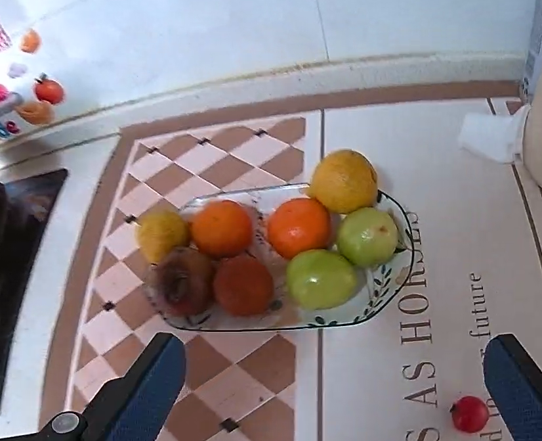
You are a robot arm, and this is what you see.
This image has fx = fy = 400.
Say how far the point at [420, 363] is from the dark pomegranate @ [184, 281]. (Unit: cm) No need to be exact.
22 centimeters
Estimate the camera's range to the point at [7, 315]. (Unit: cm) No need to be exact.
49 centimeters
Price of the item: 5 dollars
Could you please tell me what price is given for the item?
5 dollars
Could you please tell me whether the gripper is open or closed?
It is open.
Depth of the dark pomegranate @ [184, 281] from the viewer (cm)? No need to be exact.
36 centimeters
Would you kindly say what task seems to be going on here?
The gripper seems to be picking up or placing items on a table.
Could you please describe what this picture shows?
An oval dish of colourful round fruit sits on a table with a brown and white checked pattern and some printed words, with a small red object nearby and dark gripper fingers at the lower edges.
Which lies at a shorter distance from the camera: the point at [447, 408] or the point at [380, 190]?
the point at [447, 408]
